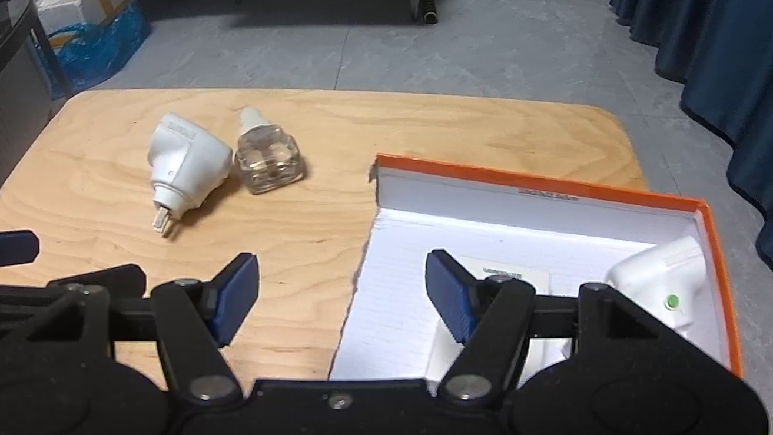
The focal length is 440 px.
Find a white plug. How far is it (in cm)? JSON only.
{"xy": [188, 160], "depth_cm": 28.7}
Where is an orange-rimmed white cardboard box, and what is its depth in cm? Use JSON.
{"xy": [567, 232], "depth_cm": 26.0}
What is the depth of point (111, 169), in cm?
34.9
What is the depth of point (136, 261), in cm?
28.0
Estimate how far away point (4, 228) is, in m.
0.306
